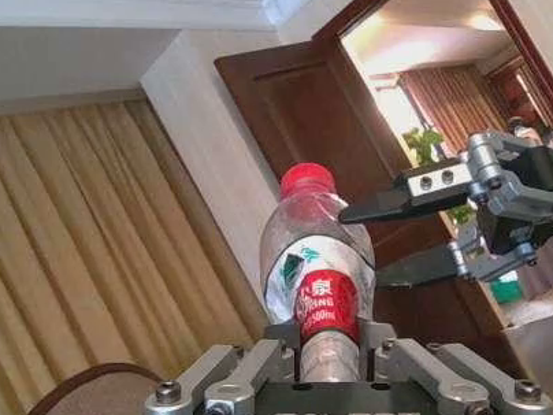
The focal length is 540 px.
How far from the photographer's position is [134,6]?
2.392m

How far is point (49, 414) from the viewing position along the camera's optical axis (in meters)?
1.734

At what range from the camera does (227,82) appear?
2384 millimetres

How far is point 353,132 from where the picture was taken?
268.3 cm

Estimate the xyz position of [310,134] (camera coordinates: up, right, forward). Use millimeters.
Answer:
(340, 160, 2528)

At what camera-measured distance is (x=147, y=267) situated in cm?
282.6

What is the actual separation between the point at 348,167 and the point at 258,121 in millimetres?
499

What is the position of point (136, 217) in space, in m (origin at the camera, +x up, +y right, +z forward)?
(-0.052, -0.753, 2.945)

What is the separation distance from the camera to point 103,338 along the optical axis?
2523 millimetres

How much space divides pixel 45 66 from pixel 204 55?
69.5 cm

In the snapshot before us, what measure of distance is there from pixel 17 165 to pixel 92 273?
2.061 feet

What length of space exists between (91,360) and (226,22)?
177.5cm

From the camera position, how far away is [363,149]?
267.0cm

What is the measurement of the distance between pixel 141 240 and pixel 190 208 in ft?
1.246

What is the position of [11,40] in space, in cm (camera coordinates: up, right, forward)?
(61.4, -97.1, 202.1)

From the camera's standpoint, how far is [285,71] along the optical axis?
8.507 ft

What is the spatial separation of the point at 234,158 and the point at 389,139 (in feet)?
2.656

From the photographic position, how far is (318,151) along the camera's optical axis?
2516 millimetres
